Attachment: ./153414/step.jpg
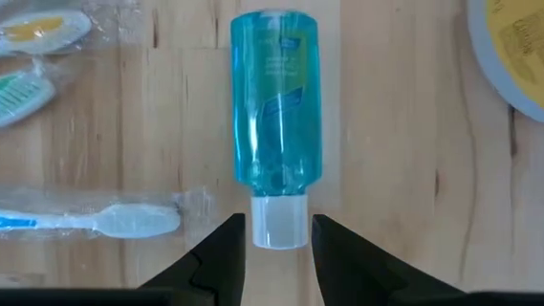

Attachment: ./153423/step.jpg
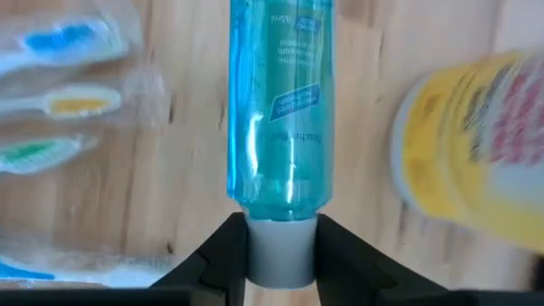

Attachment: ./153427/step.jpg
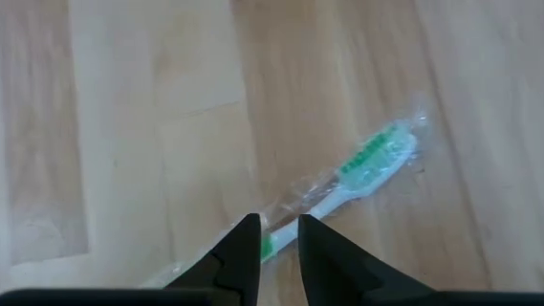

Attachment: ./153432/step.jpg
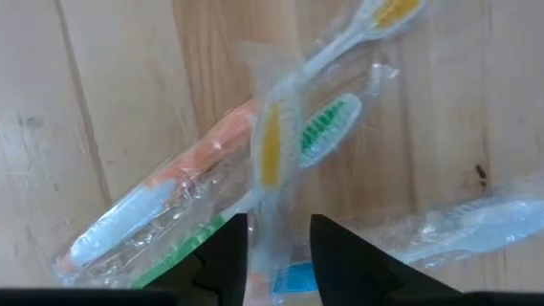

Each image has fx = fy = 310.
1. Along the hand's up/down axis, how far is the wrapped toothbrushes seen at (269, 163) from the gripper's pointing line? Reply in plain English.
The TCP, moving up or down in the tool frame to center on the wrapped toothbrushes seen at (269, 163), needs to go 0.7in up.
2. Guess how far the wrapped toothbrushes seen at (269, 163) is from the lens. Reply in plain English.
The wrapped toothbrushes seen at (269, 163) lie at roughly 4.6in from the camera.
